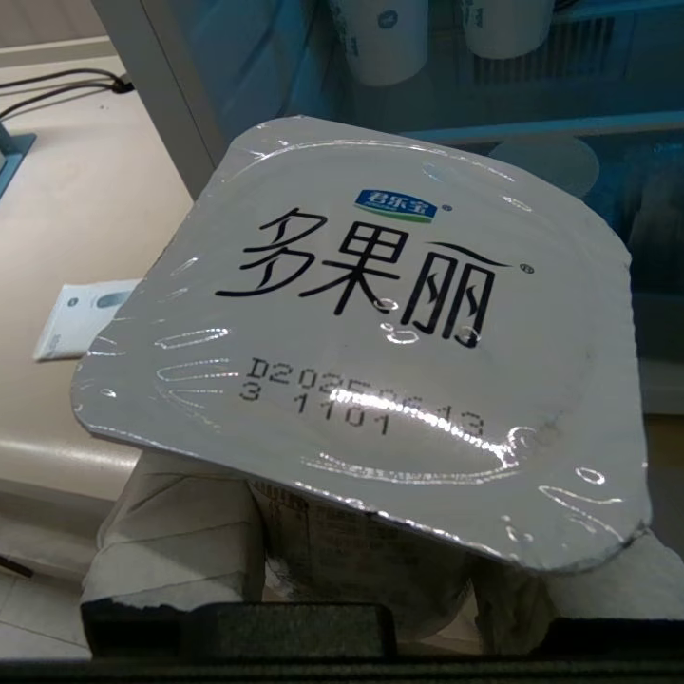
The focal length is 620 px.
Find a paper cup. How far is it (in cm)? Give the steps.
Location: (394, 50)
Opposite edges: (342, 43), (427, 43)
Size in the image = 427 − 342 = 85 px
True size ≈ 5.6 cm
Depth = focal length × true size / size in the image = 620 × 5.6 / 85 = 40.8 cm
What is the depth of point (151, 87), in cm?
28.3
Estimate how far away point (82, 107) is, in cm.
91.7
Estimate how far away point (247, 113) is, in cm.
32.6
